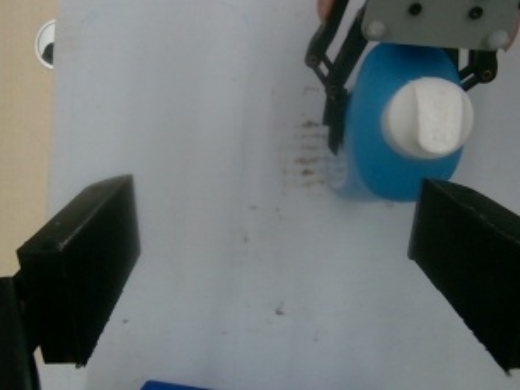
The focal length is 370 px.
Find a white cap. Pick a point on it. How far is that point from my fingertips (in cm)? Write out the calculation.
Where the fingertips would meet: at (269, 209), depth ≈ 11.4 cm
White cap: at (428, 118), depth ≈ 15.1 cm
Forward = object depth - fingertip depth = 15.1 - 11.4 = 3.7 cm
Right of the fingertips ≈ 6.8 cm
Down from the fingertips ≈ -3.5 cm
Straight-line distance = sqrt(forward^2 + right^2 + down^2) = sqrt(3.7^2 + 6.8^2 + (-3.5)^2) = 8.5 cm
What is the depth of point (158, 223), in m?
0.37
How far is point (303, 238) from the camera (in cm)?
35.2
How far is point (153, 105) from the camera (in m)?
0.37
